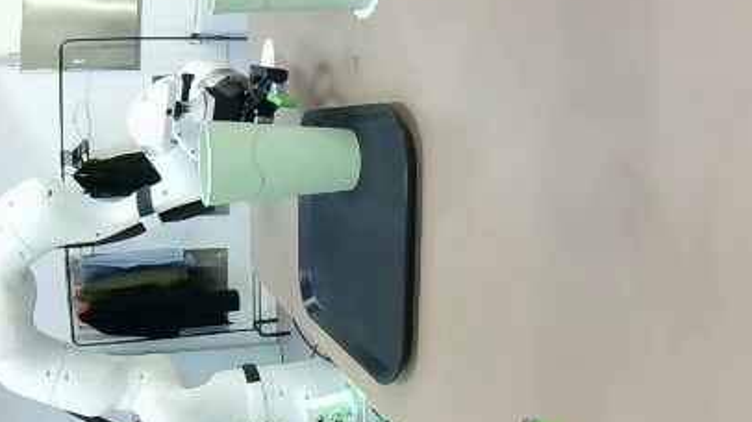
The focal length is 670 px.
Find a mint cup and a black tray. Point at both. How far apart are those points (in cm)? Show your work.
Mint cup: at (250, 161), depth ≈ 64.0 cm
Black tray: at (358, 235), depth ≈ 70.1 cm
Difference across the image ≈ 12.7 cm
Depth difference = 70.1 - 64.0 = 6.1 cm
Total distance = sqrt(difference across the image^2 + depth difference^2) = sqrt(12.7^2 + 6.1^2) = 14.1 cm
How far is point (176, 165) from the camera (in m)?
0.926
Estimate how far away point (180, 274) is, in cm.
440.4
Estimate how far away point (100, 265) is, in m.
4.328
